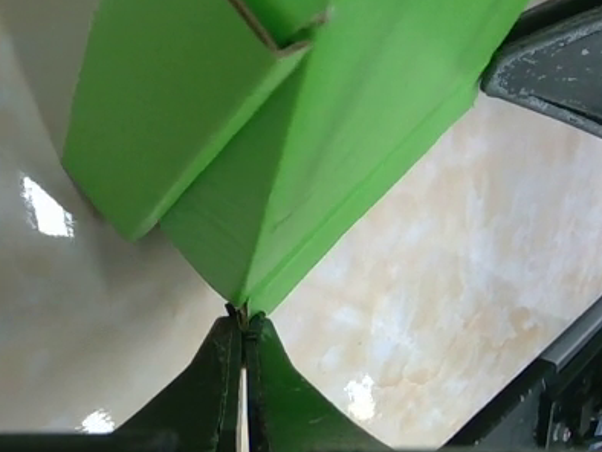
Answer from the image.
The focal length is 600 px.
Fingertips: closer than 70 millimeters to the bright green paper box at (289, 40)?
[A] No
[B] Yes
[A] No

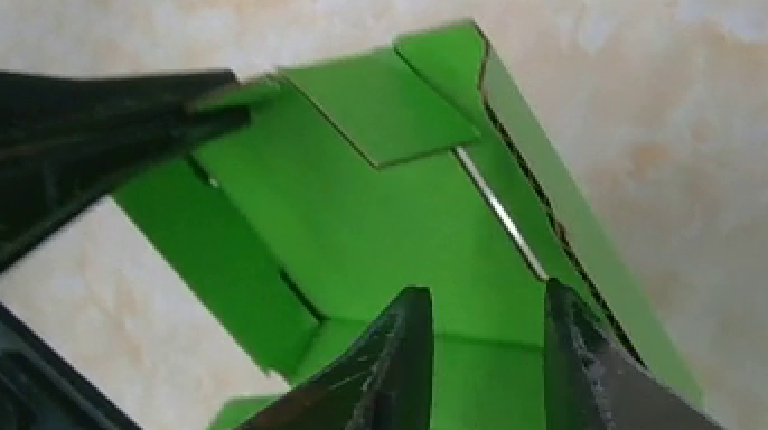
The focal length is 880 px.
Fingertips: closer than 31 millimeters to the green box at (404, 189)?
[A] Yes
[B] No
[B] No

